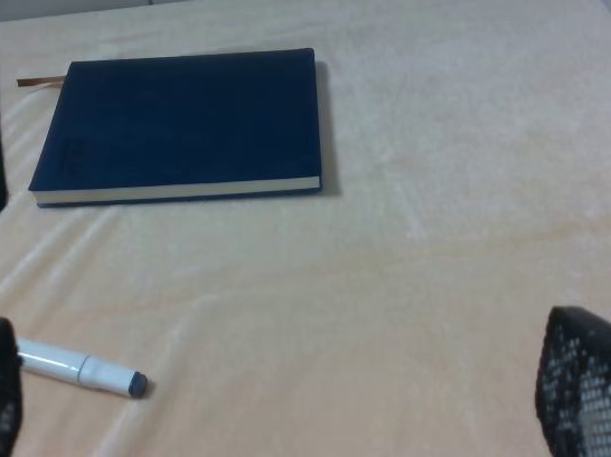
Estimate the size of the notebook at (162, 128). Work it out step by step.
True size ≈ 20.8 cm
Endpoints: (47, 135), (317, 120)
Size in the image = sqrt((317 - 47)^2 + (135 - 120)^2) = 270 px
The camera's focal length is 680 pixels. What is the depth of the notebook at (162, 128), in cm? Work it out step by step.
Depth = focal length * true size / size in the image = 680 * 20.8 / 270 = 52.4 cm
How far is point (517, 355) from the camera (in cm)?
38.7
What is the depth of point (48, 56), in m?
0.635
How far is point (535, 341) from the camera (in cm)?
39.2
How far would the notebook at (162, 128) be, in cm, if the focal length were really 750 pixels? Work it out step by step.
Depth = focal length * true size / size in the image = 750 * 20.8 / 270 = 57.8 cm
